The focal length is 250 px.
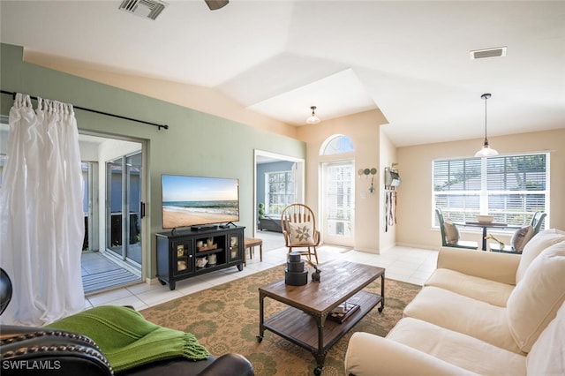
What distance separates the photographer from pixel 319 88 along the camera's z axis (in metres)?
4.16

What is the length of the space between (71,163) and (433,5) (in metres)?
3.81

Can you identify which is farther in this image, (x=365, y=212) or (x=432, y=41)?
(x=365, y=212)

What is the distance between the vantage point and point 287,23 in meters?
2.66

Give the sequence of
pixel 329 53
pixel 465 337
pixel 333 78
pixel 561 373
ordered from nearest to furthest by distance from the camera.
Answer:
pixel 561 373
pixel 465 337
pixel 329 53
pixel 333 78

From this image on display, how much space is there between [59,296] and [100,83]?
2.35 meters

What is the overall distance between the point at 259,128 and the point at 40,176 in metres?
3.51

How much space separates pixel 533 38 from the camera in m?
2.37

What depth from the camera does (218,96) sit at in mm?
4445

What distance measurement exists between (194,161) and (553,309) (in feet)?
12.7

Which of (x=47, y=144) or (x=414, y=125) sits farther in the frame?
(x=414, y=125)

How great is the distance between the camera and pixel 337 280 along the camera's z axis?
2.20 m

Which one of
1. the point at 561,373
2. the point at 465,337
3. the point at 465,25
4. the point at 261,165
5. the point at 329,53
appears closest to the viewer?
the point at 561,373

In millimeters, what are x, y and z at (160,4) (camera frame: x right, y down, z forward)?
(-1079, -1617, 2172)

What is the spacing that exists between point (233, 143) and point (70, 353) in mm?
4106

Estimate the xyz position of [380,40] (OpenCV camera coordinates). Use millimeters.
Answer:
(1073, -1627, 2707)

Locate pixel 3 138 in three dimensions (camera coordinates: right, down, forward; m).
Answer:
(-2.77, -0.50, 2.45)

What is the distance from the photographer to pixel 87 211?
15.3 feet

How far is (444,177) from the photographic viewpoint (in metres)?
5.38

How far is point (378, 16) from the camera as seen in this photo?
2.38 metres

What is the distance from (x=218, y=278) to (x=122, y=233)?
1.87 m

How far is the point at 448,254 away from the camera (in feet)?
7.90

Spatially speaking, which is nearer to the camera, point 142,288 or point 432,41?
point 432,41
